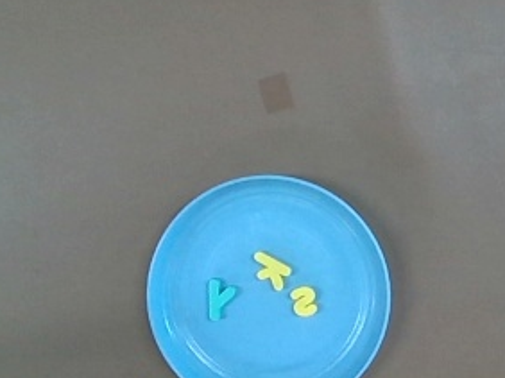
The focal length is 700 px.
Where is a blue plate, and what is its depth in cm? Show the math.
Position in the image: (271, 377)
Opposite edges: (147, 296), (391, 296)
Apparent span = 391 − 147 = 244 px
Real span ≈ 19.9 cm
Distance = focal length × real span / apparent span = 700 × 19.9 / 244 = 57.1 cm
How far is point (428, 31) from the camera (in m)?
0.573
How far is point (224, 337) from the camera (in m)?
0.583
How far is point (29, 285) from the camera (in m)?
0.591
